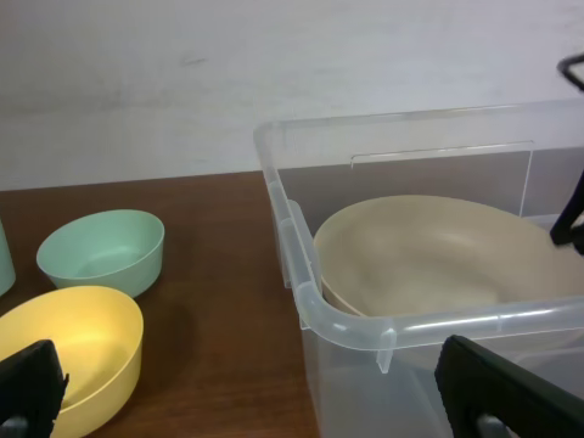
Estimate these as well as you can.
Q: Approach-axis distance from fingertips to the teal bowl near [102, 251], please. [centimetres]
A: around 29.5 centimetres
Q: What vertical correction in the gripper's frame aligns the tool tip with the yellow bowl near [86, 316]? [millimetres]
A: 137 millimetres down
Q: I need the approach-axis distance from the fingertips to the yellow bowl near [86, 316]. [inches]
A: around 7.0 inches
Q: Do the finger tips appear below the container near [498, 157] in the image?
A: yes
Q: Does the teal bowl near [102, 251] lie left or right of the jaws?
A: left
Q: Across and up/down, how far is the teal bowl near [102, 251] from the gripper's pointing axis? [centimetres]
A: 16.3 centimetres to the left, 14.5 centimetres down
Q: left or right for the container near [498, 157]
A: right
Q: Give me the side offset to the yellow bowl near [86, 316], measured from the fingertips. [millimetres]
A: 134 millimetres to the left
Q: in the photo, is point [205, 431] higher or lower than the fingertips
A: lower
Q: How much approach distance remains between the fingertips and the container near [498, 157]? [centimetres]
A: around 32.2 centimetres
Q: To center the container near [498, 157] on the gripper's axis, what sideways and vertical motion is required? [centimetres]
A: 25.2 centimetres to the right, 4.8 centimetres down
